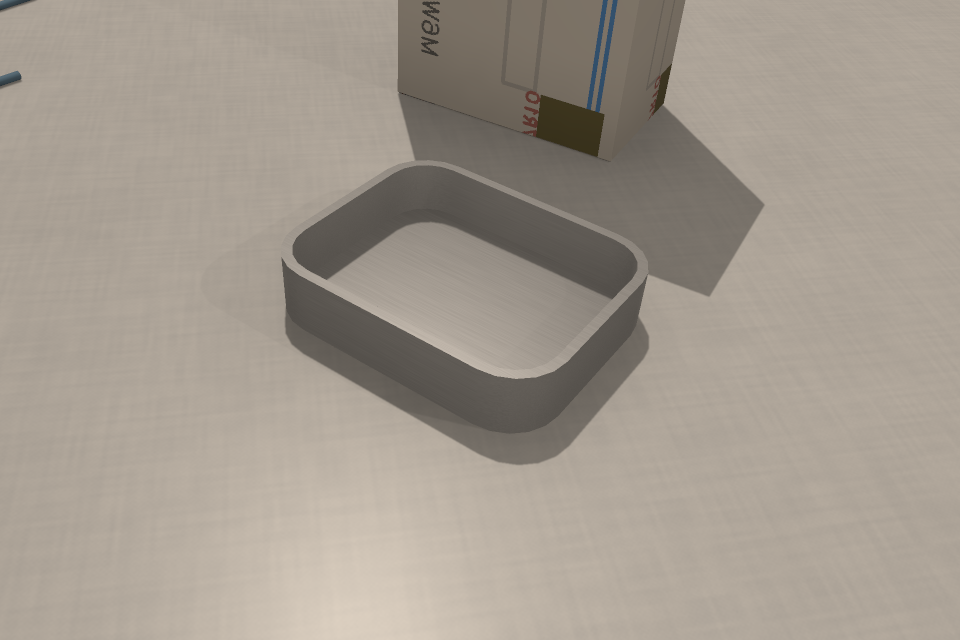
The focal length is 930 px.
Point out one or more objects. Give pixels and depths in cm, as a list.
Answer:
- tray (465, 291): 28.2 cm

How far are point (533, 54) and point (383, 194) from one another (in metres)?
0.088

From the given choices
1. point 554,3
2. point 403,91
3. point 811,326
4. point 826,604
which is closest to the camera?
point 826,604

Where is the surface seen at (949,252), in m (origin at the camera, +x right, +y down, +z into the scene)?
(0.162, -0.023, 0.320)

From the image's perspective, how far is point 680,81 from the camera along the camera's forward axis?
40.8 centimetres

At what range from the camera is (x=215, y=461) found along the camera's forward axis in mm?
229

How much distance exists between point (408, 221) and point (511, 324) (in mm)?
60

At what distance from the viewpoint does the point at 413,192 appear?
309 mm

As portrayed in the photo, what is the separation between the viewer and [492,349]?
0.262 metres

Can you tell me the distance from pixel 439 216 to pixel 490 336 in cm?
6.2

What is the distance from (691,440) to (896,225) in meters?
0.142

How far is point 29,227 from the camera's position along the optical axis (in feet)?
0.975

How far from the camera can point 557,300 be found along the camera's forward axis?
0.281 metres

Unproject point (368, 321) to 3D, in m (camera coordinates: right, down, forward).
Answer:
(-0.030, 0.000, 0.247)

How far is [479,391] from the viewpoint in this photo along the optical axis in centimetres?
23.6

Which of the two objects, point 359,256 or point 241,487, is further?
point 359,256

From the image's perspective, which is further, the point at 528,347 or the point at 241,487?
the point at 528,347

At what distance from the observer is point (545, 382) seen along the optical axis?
23.3 cm
